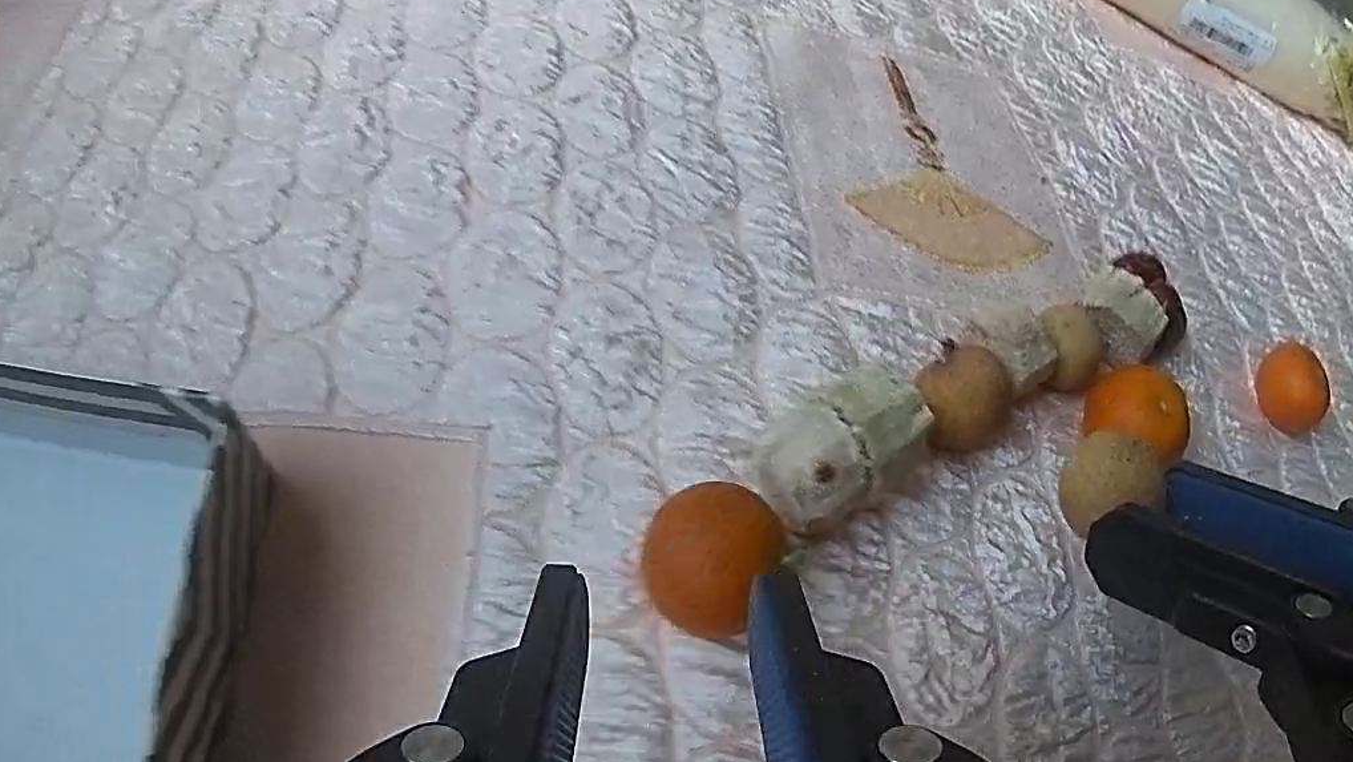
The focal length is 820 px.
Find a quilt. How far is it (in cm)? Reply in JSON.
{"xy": [410, 132], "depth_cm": 23.7}
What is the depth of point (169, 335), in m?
0.193
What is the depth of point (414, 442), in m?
0.191
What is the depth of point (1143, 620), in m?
0.198
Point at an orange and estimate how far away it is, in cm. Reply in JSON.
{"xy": [711, 557], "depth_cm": 16.4}
